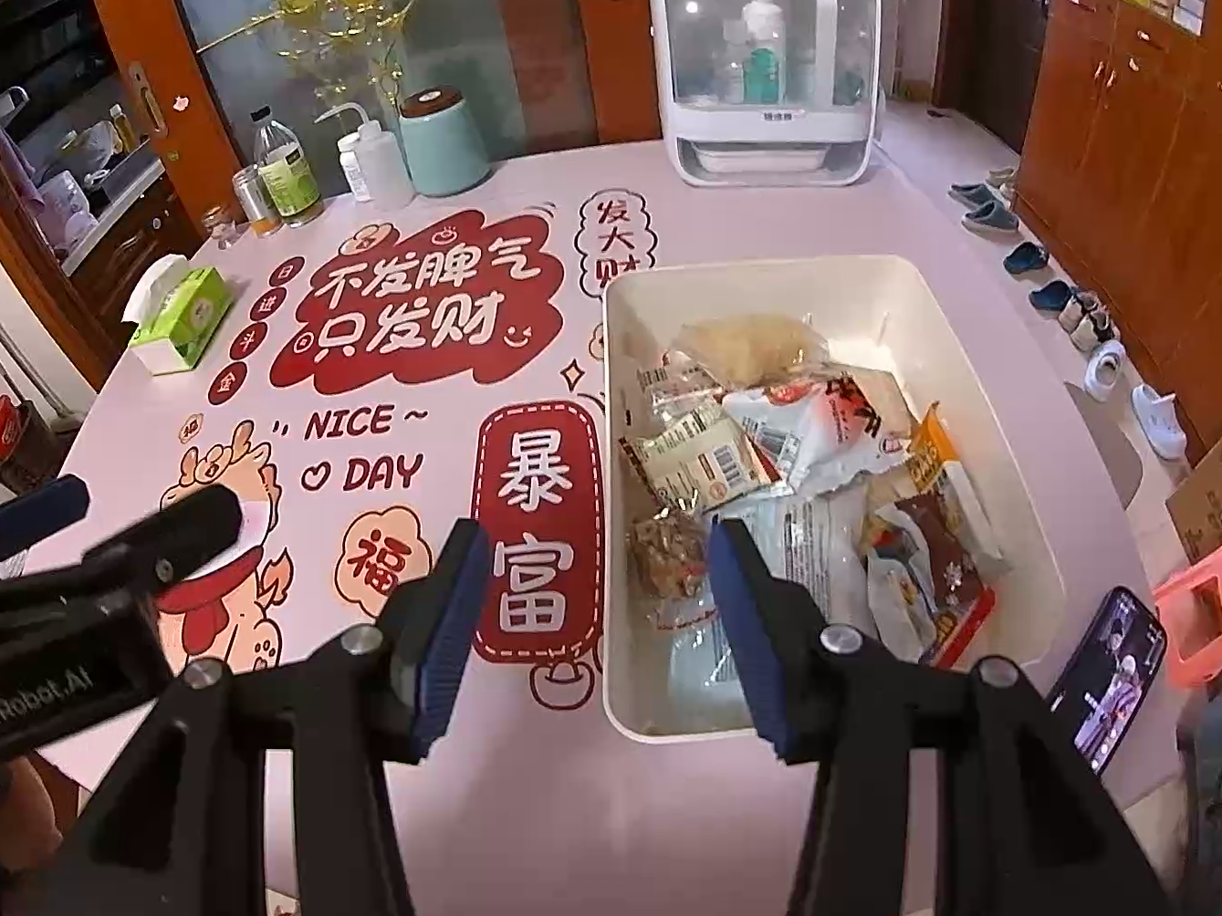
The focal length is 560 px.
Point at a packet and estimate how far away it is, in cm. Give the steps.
Pixel: (700, 464)
Edge pixels: (674, 422), (716, 506)
Size in pixels = √((716 − 674)² + (506 − 422)²) = 94 px
Actual size ≈ 5.9 cm
Depth = focal length × actual size ÷ size in pixels = 560 × 5.9 ÷ 94 = 35.1 cm
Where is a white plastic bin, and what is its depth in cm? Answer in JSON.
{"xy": [878, 316], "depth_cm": 42.3}
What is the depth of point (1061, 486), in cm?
32.3
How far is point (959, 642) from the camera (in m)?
0.25
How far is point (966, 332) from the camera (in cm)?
43.9
